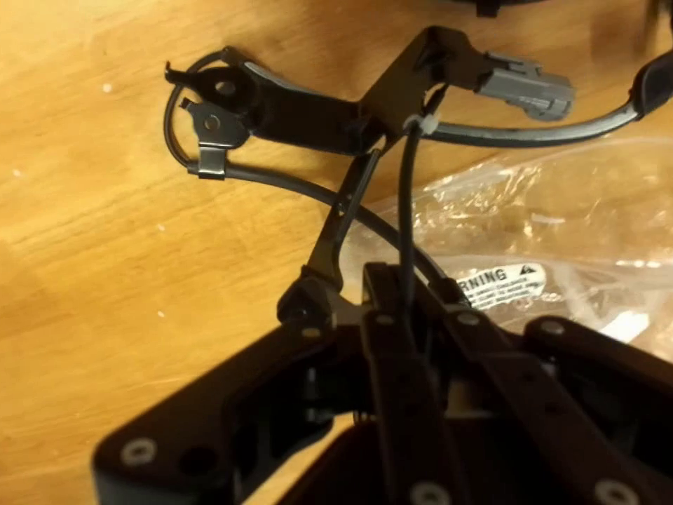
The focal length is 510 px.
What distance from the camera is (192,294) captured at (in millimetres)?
356

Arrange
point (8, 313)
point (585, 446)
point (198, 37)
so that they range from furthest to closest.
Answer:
point (8, 313)
point (198, 37)
point (585, 446)

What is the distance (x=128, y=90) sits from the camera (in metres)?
0.28

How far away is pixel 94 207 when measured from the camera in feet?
1.05

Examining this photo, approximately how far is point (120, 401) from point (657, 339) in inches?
16.06

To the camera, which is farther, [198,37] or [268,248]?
[268,248]

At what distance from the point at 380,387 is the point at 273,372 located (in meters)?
0.02

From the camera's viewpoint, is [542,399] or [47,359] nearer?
[542,399]

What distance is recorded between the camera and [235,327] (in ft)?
1.22

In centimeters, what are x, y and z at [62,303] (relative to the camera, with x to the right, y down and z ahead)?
(-20.0, 3.7, 36.3)

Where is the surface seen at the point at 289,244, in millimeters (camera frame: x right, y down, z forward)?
(-31, -5, 332)

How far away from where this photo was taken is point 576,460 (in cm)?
7.6

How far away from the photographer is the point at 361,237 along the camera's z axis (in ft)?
1.08

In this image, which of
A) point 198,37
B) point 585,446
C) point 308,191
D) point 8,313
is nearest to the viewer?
point 585,446

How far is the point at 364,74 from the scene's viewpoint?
27.4cm

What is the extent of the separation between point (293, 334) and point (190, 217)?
225mm

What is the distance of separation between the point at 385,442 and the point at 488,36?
0.791 feet

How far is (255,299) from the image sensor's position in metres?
0.36

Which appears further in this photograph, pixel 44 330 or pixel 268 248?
pixel 44 330

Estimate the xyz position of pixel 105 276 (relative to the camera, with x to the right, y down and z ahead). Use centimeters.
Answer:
(-16.1, 1.7, 34.9)

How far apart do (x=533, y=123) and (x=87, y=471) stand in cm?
27.7

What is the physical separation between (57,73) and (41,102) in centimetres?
2.1

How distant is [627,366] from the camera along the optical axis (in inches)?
4.38
